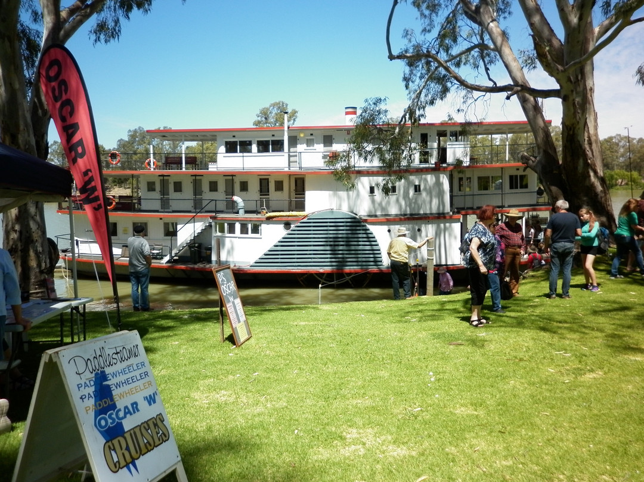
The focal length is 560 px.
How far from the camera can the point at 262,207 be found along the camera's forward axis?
22.5 metres

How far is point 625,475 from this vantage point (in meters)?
3.52

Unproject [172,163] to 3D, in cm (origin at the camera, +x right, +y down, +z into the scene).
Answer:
(-655, -341, 2459)

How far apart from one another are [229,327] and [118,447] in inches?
198

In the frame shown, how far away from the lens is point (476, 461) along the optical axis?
3727 mm

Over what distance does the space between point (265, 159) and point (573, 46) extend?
14553mm

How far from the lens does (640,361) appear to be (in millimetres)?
5727

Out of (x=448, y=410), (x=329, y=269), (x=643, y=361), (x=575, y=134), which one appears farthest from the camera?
(x=329, y=269)

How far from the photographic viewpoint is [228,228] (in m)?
21.3

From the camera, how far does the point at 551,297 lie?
8.94m

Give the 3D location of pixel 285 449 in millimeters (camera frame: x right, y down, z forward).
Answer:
(-258, 1469, 3951)

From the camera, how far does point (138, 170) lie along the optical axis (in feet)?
76.8

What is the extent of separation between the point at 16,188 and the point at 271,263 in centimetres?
1564

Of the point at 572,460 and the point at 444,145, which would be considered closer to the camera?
the point at 572,460

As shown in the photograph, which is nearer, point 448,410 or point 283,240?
point 448,410

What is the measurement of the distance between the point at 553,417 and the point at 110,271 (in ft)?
12.8

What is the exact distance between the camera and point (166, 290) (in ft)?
68.0

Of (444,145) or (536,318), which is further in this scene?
(444,145)

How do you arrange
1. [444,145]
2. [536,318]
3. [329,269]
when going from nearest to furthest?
[536,318], [329,269], [444,145]

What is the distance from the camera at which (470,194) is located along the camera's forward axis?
22.4 m

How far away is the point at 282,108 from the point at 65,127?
6623 centimetres

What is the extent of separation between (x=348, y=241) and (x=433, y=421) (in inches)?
619

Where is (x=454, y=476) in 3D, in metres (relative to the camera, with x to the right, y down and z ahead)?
(0.84, 1.49, 3.54)
